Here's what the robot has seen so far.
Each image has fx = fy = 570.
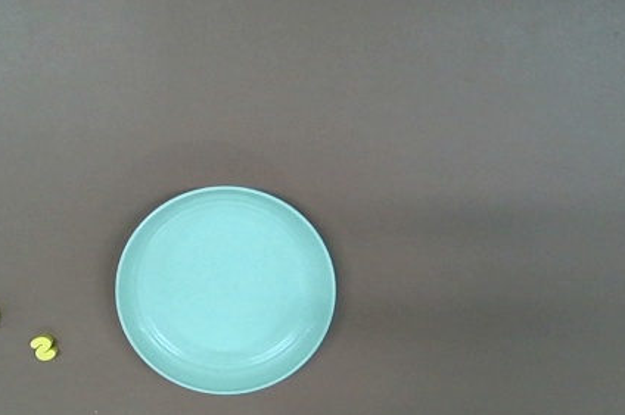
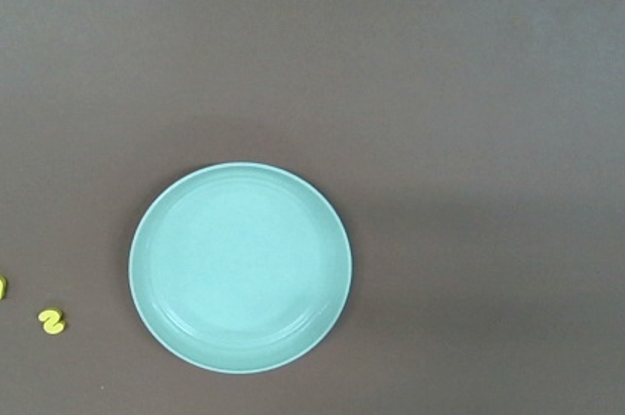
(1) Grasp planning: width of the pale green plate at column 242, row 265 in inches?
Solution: 7.8 inches
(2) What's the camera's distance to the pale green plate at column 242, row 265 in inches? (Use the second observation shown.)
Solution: 20.8 inches
